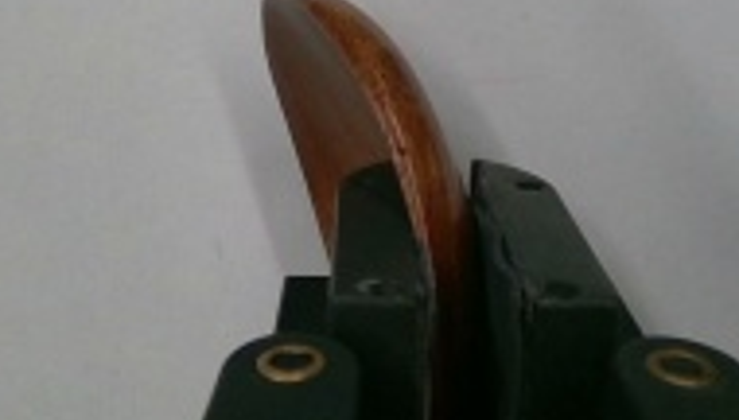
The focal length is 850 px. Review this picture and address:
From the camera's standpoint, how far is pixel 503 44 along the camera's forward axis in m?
0.13

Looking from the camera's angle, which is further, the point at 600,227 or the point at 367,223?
the point at 600,227

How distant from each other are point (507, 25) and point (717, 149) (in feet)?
0.12

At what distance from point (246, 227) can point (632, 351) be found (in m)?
0.07

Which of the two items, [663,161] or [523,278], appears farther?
[663,161]

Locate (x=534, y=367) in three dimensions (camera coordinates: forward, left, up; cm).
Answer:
(7.2, -1.4, -1.3)

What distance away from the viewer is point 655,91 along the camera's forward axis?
5.08 inches

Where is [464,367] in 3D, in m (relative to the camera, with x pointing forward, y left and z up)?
(0.086, -0.009, -0.016)

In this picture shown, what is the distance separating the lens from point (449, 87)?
13.1cm

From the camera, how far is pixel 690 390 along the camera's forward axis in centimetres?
6.6

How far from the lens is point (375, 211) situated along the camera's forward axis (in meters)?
0.09

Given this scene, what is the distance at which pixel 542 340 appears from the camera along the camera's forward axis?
0.07 meters

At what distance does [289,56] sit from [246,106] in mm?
10

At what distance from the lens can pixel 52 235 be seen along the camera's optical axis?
127 millimetres

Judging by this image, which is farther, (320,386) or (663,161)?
(663,161)

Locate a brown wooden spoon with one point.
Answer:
(355,99)

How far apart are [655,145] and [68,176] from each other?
0.293 feet

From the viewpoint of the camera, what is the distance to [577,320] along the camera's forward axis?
0.235ft
